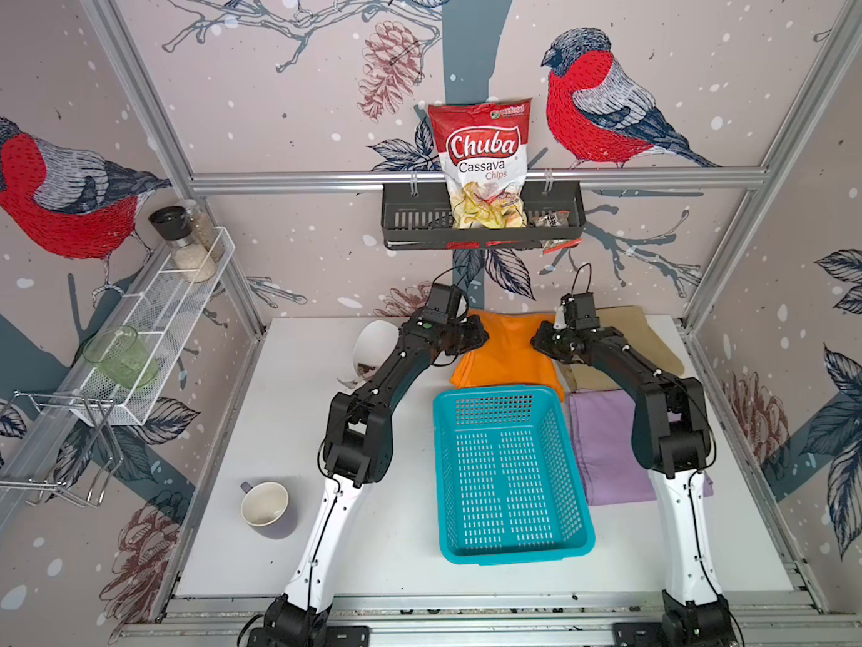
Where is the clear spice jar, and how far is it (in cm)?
(206, 230), 87.1 cm
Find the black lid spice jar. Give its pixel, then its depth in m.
(194, 264), 0.844 m
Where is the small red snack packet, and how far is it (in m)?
(571, 243), 0.910 m
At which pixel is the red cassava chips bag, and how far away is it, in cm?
(485, 181), 85.2 cm
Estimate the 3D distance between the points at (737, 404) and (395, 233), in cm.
89.4
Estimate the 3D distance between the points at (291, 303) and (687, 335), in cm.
109.4
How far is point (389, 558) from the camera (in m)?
0.875
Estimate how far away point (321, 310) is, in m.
1.247
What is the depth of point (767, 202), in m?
0.968
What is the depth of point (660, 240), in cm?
112.6
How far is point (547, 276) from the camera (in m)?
1.194
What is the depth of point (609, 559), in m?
0.858
